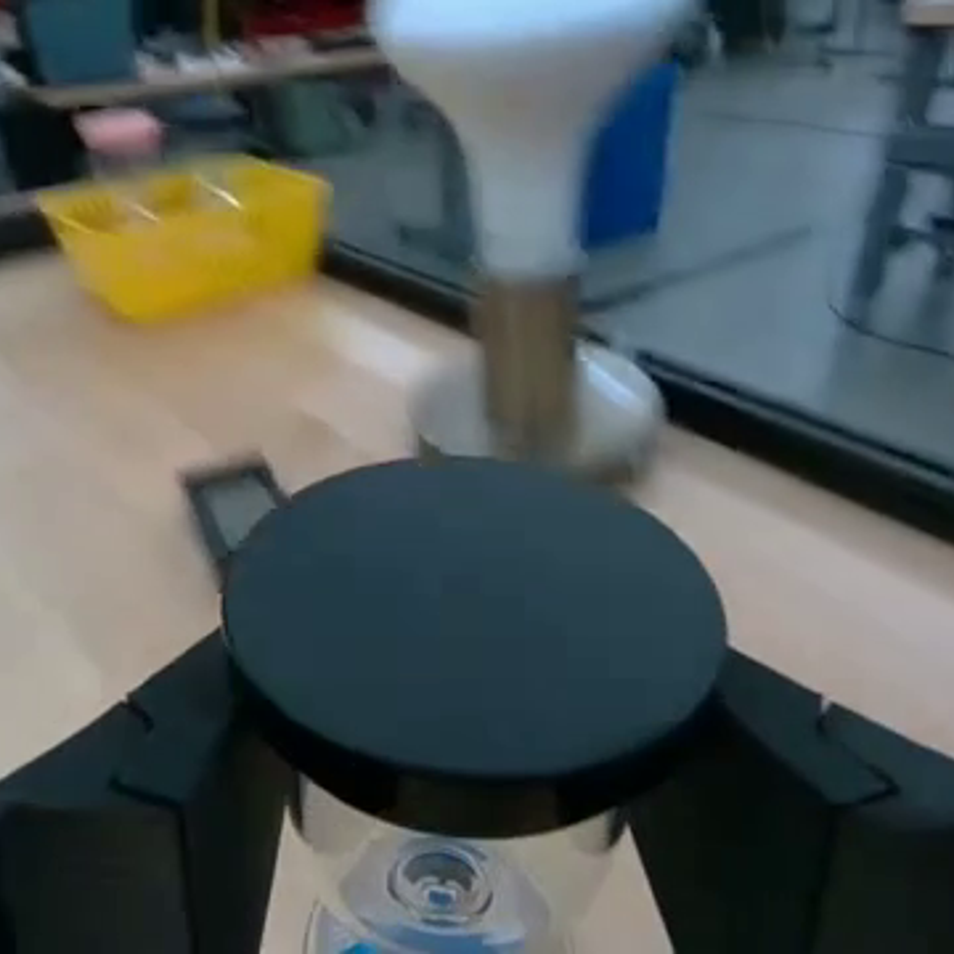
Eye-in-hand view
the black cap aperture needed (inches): 1.7
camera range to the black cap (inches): 3.0
